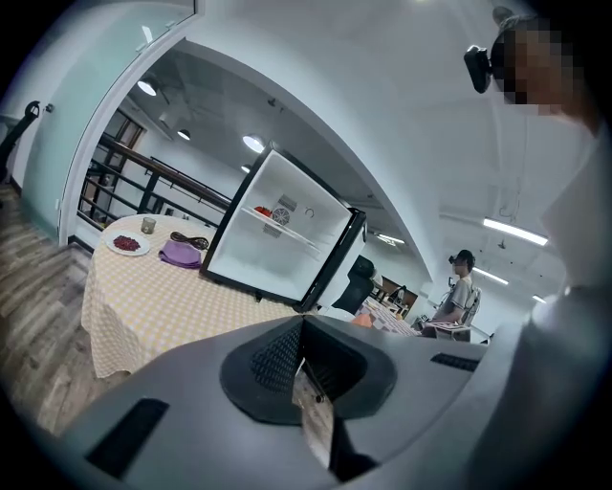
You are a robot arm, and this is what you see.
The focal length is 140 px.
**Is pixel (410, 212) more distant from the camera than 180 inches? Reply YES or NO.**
NO

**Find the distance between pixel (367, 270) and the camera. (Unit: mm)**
1141 millimeters

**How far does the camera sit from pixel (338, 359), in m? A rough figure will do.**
0.07 meters

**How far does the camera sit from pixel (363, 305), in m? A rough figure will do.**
1.18 meters

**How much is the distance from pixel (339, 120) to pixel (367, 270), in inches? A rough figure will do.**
59 inches

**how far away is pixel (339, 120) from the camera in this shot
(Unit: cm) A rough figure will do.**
118 centimeters

